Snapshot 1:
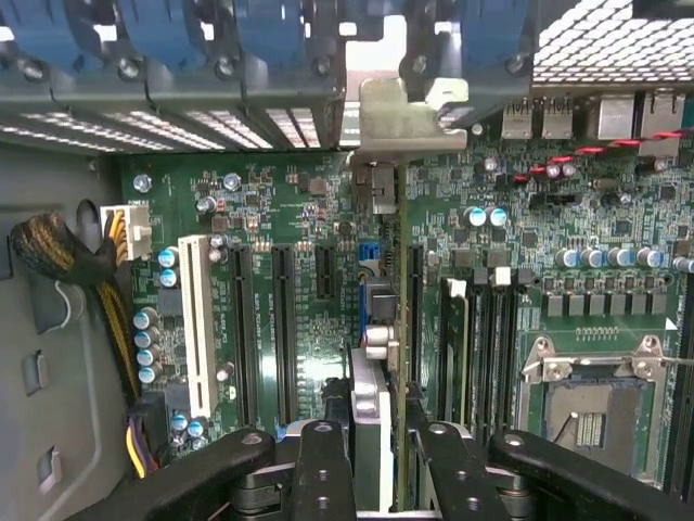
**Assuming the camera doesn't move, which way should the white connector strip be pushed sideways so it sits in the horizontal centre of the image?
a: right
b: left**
a

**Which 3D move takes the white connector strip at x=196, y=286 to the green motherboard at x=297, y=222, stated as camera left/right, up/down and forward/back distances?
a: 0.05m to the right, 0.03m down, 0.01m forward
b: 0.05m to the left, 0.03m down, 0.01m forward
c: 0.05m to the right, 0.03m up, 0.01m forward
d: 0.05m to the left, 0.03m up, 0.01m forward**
c

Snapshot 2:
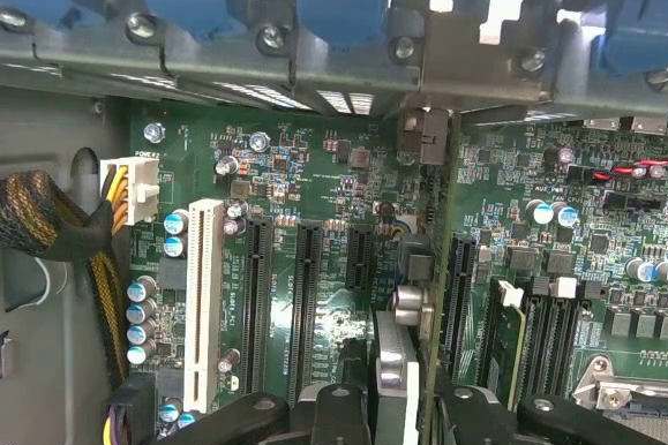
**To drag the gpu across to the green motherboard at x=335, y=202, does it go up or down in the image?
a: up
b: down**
a

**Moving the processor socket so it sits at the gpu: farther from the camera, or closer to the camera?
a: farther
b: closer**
b

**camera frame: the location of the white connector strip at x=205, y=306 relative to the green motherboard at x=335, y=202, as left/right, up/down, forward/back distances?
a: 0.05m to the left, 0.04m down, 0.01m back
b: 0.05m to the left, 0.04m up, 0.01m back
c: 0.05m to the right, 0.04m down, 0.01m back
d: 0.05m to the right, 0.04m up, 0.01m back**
a

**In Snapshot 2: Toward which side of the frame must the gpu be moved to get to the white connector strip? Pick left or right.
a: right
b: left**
b

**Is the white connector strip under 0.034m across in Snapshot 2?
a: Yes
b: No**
a

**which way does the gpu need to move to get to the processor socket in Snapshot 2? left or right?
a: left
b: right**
b

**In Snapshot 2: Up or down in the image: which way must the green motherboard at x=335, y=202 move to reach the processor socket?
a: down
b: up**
a

